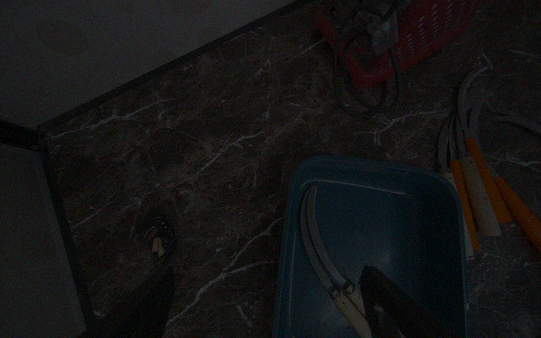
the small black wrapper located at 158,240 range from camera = 31.7 cm.
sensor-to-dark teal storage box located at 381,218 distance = 33.2 cm.
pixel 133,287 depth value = 32.3 cm.
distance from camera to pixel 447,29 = 31.9 cm.
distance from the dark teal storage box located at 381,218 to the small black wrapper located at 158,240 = 38.3 cm.
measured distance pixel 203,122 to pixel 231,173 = 11.3 cm.
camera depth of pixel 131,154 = 36.7 cm.
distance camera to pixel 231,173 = 35.7 cm.
